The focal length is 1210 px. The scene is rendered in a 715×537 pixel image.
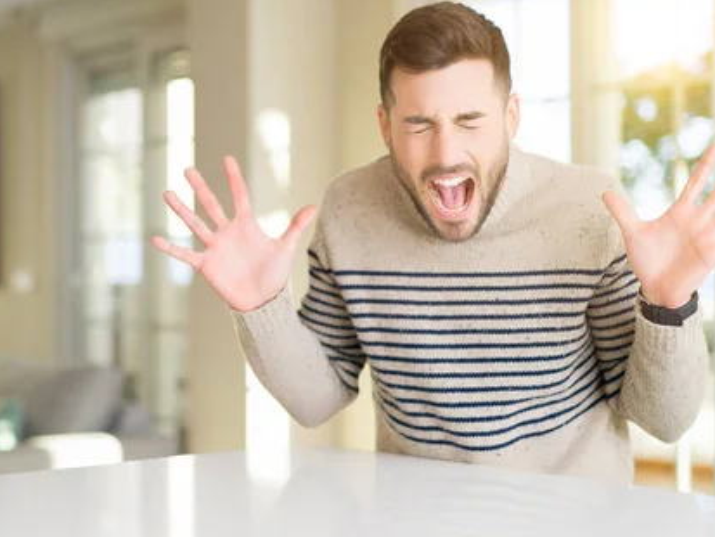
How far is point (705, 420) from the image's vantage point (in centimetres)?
346

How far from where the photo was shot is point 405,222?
5.95 ft

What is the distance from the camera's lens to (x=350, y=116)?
4.51 m

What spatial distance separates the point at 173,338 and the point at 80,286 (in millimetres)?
811

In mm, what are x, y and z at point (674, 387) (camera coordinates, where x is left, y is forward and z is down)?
(-396, 1530, 148)

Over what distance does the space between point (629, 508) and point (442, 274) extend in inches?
21.0

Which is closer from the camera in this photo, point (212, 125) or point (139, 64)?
point (212, 125)

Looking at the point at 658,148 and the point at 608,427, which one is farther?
the point at 658,148

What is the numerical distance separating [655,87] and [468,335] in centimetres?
209

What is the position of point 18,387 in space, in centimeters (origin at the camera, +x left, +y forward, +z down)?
(137, 489, 48)

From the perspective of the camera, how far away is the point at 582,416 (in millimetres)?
1709

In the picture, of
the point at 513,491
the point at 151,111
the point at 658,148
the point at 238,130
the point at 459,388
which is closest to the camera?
the point at 513,491

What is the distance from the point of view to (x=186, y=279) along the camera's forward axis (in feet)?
17.2

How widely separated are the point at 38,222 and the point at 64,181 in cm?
29

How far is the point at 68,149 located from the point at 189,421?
194 cm

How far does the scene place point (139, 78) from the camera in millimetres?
5511

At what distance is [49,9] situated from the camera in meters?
5.86

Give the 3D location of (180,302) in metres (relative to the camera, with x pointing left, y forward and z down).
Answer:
(0.78, 5.32, 0.15)

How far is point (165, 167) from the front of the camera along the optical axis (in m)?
5.39

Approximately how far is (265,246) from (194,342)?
2930mm

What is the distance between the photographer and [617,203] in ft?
4.89

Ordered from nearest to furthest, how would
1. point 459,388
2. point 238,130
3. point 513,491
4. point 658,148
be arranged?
point 513,491
point 459,388
point 658,148
point 238,130

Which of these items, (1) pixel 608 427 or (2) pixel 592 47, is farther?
(2) pixel 592 47
